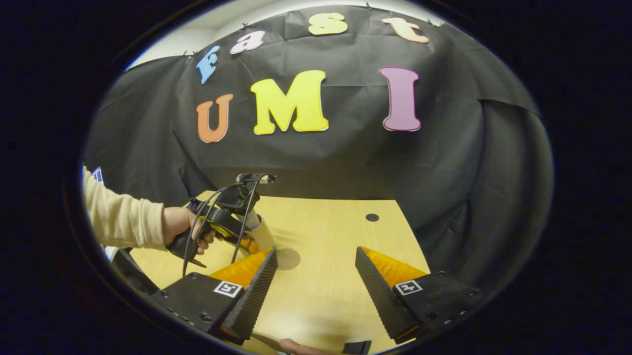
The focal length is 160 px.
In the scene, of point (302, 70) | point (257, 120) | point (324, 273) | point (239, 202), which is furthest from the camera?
point (257, 120)

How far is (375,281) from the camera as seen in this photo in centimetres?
9.1

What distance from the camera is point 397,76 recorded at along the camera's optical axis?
41.7 centimetres

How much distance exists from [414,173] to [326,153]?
415 millimetres

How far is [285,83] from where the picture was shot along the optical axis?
0.546m

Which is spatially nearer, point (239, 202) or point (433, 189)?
point (239, 202)

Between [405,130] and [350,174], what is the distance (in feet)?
1.061

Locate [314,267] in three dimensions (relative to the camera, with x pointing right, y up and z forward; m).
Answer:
(-0.019, -0.252, 0.406)

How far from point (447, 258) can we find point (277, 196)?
47.71 inches

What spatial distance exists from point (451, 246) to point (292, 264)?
3.328 feet

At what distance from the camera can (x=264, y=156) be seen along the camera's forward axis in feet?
2.378

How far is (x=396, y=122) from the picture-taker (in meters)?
0.530

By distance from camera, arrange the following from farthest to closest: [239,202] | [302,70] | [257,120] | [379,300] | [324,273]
[257,120]
[302,70]
[324,273]
[239,202]
[379,300]

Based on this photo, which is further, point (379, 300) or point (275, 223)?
point (275, 223)

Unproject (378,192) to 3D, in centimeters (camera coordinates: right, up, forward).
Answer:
(27.0, -2.1, 72.8)

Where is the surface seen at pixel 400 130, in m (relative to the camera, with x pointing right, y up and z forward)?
(0.317, 0.263, 0.549)

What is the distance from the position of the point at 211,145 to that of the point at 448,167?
128.0 centimetres

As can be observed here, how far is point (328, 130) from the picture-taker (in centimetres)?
61.3

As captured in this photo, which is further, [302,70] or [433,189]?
[433,189]

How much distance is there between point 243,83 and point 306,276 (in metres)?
0.963

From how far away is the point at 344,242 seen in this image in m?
0.498

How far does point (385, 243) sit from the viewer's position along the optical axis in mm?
473

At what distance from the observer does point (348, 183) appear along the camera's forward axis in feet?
2.383
